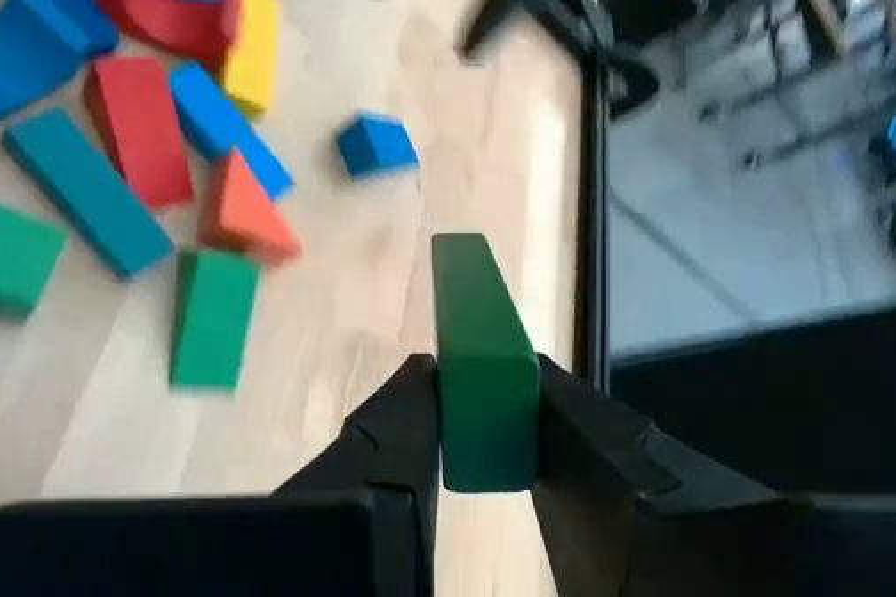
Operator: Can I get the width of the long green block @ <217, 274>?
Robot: 3.0 centimetres.
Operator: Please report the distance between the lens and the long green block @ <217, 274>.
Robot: 24.9 centimetres.
